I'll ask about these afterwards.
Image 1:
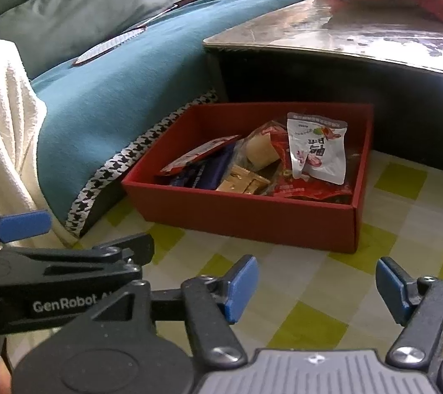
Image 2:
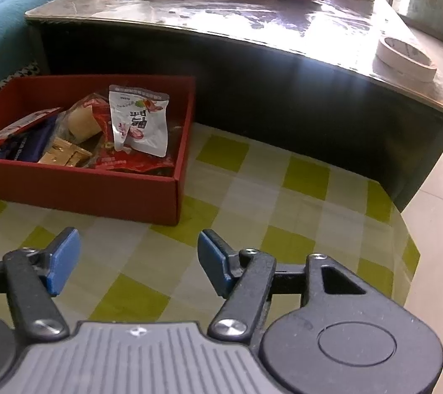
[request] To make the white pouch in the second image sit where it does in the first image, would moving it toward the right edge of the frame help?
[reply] yes
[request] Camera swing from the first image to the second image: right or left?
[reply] right
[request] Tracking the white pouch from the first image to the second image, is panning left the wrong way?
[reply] no
